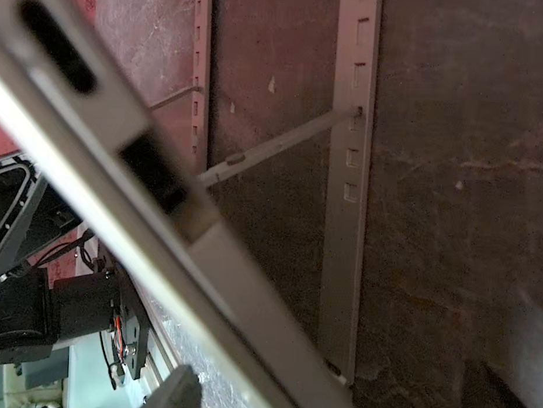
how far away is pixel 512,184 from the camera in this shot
About 111 mm
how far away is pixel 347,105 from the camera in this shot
About 162 mm
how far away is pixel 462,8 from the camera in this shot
About 119 mm
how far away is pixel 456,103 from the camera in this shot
About 125 mm
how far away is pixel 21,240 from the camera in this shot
About 278 mm
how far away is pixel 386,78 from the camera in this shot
About 149 mm
